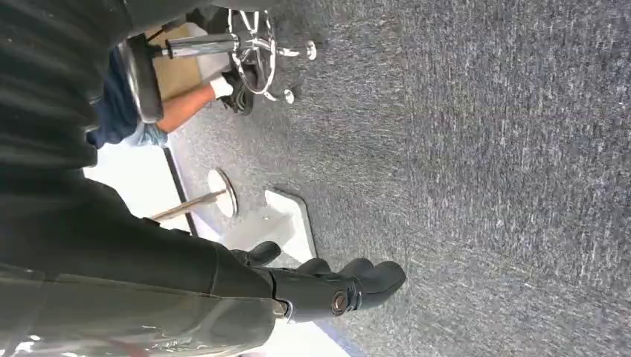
- farther from viewpoint the surface at column 589, row 68 vs the surface at column 247, row 240: the surface at column 247, row 240
- farther from viewpoint the surface at column 524, row 30 vs the surface at column 272, row 67: the surface at column 272, row 67
- farther from viewpoint the surface at column 265, row 236 vs the surface at column 585, row 151: the surface at column 265, row 236
- depth at the surface at column 548, row 58: 0.446 m
- the surface at column 524, row 30 → the surface at column 272, row 67 length: 0.615 m
